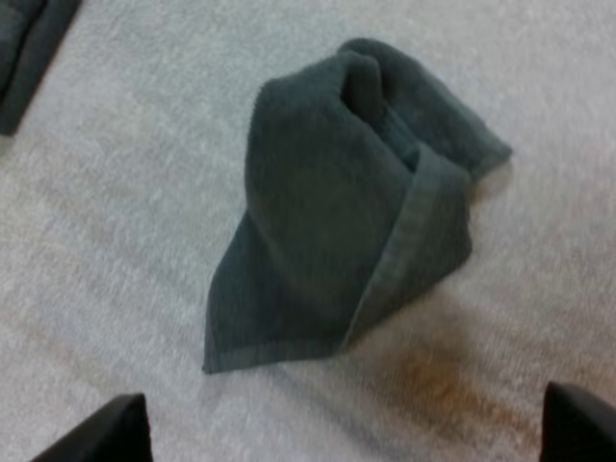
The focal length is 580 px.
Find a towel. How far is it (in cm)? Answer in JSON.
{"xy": [367, 156], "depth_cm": 36.3}
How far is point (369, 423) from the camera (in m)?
0.355
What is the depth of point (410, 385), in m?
0.356
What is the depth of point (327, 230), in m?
0.360
